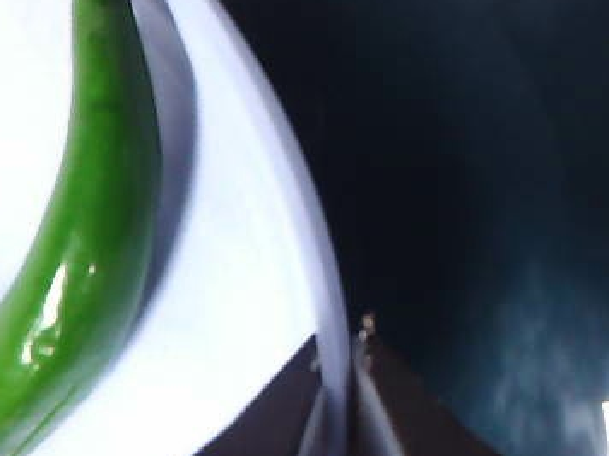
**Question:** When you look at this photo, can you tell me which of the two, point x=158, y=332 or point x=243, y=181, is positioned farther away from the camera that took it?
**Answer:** Point x=158, y=332

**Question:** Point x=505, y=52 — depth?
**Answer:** 5.9 in

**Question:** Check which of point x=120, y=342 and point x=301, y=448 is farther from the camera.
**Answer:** Point x=120, y=342

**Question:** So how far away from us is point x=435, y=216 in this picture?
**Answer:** 6.4 in

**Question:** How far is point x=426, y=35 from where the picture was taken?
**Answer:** 6.2 in

